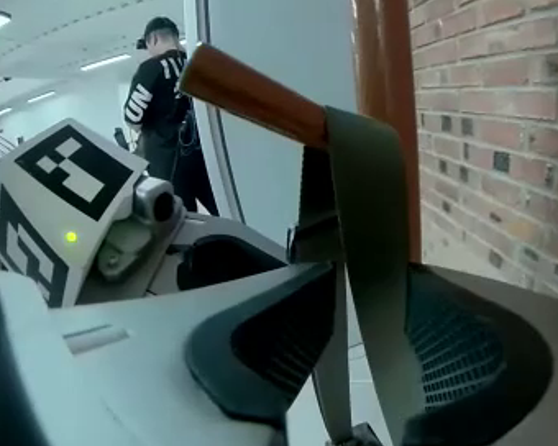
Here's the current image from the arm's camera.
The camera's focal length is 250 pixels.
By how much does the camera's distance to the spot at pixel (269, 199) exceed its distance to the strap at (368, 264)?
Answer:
64.8 cm.
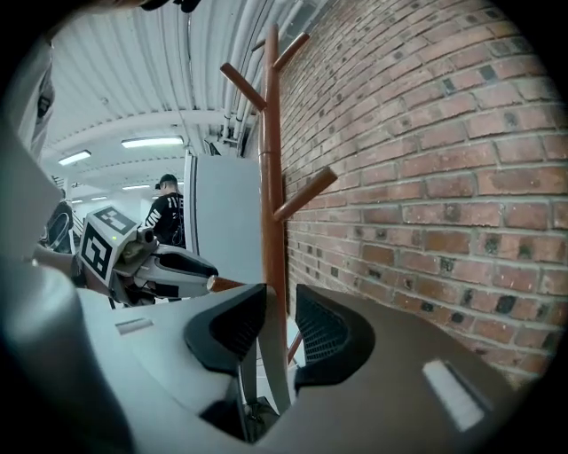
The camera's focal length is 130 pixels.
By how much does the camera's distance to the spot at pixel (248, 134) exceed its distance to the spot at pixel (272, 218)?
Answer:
207.2 cm.
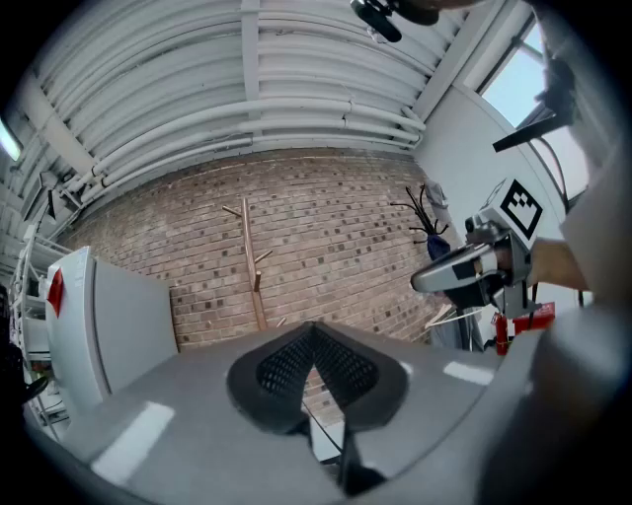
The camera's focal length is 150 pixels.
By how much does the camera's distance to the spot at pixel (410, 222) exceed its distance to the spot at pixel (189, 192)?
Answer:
25.9 cm.
